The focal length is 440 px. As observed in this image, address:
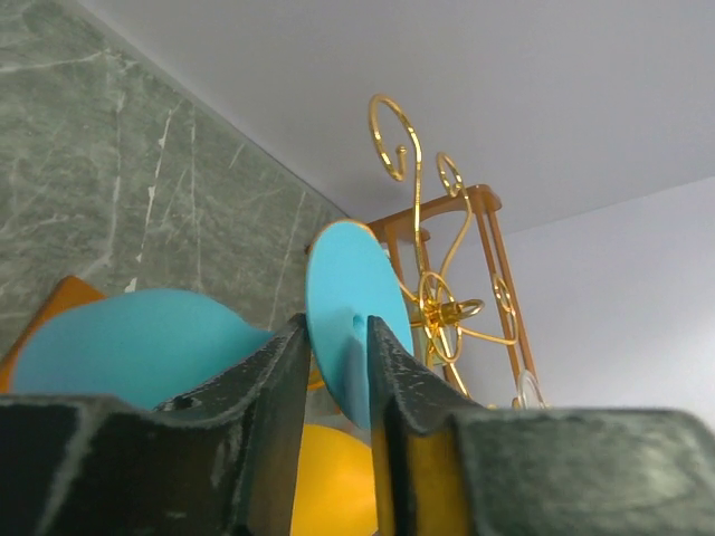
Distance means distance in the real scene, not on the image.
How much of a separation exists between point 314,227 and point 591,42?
48.2 centimetres

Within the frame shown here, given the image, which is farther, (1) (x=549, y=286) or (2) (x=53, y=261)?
(1) (x=549, y=286)

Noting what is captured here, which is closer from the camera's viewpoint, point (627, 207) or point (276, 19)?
point (276, 19)

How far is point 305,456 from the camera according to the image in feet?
0.78

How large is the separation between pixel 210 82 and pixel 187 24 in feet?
0.28

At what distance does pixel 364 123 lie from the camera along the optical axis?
665 mm

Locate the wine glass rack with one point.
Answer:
(436, 312)

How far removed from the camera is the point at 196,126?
58.4 centimetres

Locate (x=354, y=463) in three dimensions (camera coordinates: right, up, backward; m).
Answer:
(-0.001, -0.104, -0.235)

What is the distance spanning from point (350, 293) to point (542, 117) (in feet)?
2.06

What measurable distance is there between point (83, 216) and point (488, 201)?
50.2 cm

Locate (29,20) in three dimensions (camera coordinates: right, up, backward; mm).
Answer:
(-320, 245, -425)

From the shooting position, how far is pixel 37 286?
1.207ft

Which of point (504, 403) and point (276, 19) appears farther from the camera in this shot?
point (504, 403)

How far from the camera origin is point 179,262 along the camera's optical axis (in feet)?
1.65

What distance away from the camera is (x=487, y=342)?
0.89 meters

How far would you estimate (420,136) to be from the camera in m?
0.69

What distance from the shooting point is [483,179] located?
789mm
